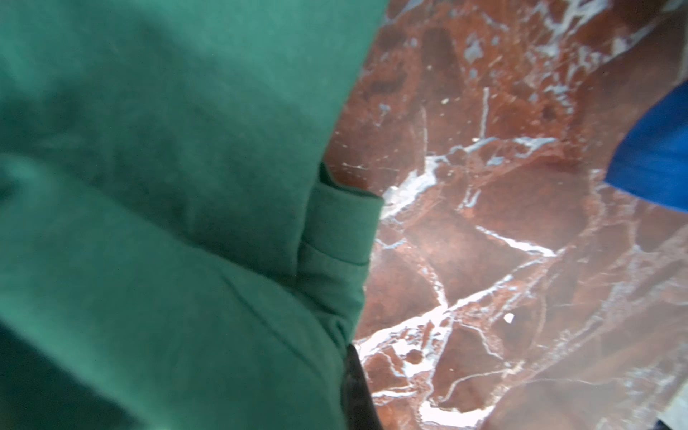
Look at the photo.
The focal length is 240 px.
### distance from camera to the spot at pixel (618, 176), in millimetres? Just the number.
113

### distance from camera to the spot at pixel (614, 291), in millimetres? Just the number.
162

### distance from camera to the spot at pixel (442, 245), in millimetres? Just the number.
133

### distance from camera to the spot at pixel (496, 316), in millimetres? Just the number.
158

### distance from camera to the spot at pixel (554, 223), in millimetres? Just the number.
137

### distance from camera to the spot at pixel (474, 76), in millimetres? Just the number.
104

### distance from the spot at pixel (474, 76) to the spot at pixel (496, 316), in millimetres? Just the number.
136

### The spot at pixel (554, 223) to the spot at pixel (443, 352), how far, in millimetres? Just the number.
100

